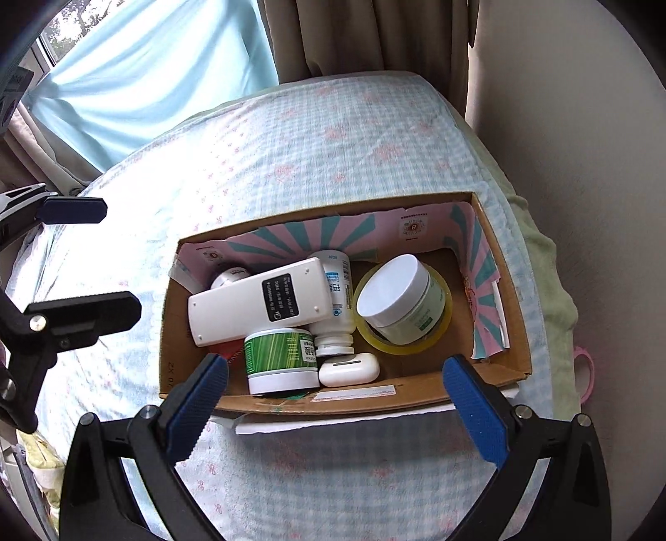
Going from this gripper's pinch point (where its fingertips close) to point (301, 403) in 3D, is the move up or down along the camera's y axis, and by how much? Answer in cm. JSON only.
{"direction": "down", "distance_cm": 5.4}

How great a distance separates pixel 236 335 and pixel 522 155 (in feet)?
2.148

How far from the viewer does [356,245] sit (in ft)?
0.840

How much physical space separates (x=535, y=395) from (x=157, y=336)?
1.675 feet

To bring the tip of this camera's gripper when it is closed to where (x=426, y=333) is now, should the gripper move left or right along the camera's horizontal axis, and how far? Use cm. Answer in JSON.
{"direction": "right", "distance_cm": 7.8}

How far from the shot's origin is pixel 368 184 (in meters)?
0.342

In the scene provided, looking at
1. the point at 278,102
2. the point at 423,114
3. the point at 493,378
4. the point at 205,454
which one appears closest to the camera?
the point at 493,378

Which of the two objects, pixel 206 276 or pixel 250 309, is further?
pixel 206 276

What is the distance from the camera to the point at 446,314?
212 mm

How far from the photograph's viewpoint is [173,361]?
0.687 feet

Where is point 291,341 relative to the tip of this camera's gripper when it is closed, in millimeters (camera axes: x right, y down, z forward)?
(-37, 15, 90)

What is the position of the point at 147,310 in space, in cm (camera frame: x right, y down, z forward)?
(-30.6, 4.7, 34.0)

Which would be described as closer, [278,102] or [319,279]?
[319,279]

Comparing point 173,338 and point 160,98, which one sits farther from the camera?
point 160,98

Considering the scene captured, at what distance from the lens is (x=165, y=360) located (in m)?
0.201

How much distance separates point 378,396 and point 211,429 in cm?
22.3

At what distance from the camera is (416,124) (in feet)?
1.245

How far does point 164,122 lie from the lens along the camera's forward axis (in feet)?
2.345

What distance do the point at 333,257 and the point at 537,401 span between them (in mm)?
282

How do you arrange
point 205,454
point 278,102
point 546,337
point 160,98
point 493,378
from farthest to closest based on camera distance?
point 160,98, point 278,102, point 205,454, point 546,337, point 493,378

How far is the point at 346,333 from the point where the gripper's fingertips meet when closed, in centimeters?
11.5

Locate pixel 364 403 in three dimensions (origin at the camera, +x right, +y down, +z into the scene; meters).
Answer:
(0.021, 0.082, 0.159)

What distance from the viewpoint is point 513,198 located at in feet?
0.988

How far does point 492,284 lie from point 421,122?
0.354 m

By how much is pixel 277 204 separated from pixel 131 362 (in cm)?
35.5

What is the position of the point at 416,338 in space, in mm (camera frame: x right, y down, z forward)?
(67, 45, 196)

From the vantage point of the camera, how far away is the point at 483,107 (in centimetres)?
49.3
